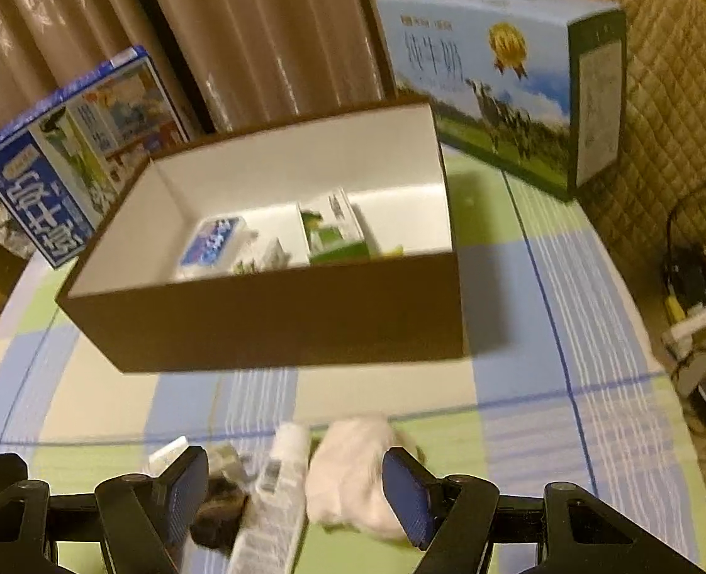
**Question:** Less than 30 centimeters between the lens and the surface at <511, 205>? Write 1 for yes and 0 for no.
**Answer:** 0

**Question:** The surface at <43, 14> — depth? (Unit: cm)
**Answer:** 116.8

**Question:** Distance of the surface at <43, 14> relative to the surface at <696, 348>? (Unit: cm)
**Answer:** 198.9

**Question:** What is the distance between the camera and the surface at <118, 46>? (Unit: cm)
**Answer:** 127.8

**Question:** In the actual world, the surface at <477, 170> is how far from the surface at <31, 492>? (Unit: cm)
**Answer:** 55.8

**Question:** Tell me the distance between the camera and the surface at <31, 492>. (Unit: cm)
**Answer:** 6.8

**Question:** The surface at <511, 205> and the surface at <431, 323>: distance? (Unit: cm)
**Answer:** 22.3

**Question:** Is the surface at <431, 323> or is the surface at <477, 170> the farther one from the camera?
**Answer:** surface at <477, 170>

